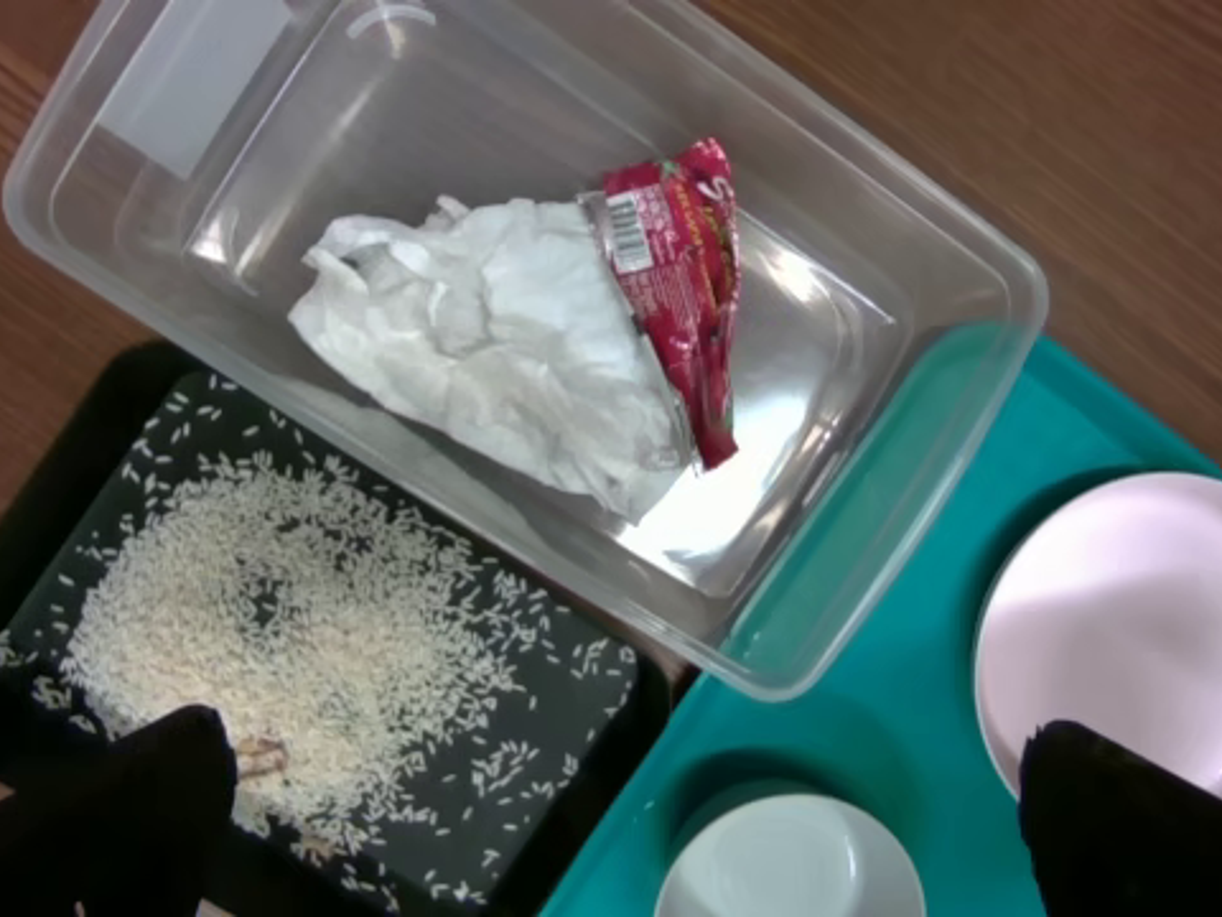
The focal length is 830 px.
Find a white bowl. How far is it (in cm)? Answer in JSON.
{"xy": [795, 857], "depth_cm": 39.6}
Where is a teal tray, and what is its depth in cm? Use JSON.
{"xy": [874, 739], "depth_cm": 40.2}
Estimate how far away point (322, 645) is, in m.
0.373
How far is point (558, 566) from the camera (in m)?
0.293
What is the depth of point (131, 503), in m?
0.362
